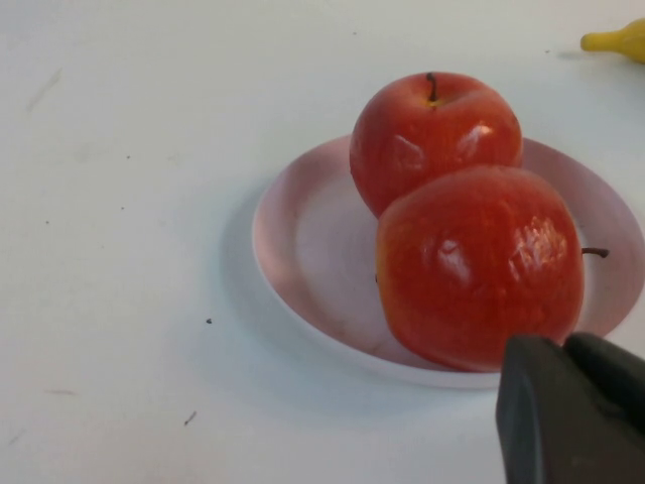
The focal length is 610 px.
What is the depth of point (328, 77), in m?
0.45
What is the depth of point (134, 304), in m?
0.29
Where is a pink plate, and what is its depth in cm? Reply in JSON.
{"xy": [314, 227], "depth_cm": 32.5}
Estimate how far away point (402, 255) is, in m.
0.22
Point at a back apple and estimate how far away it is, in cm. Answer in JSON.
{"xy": [430, 125], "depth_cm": 26.3}
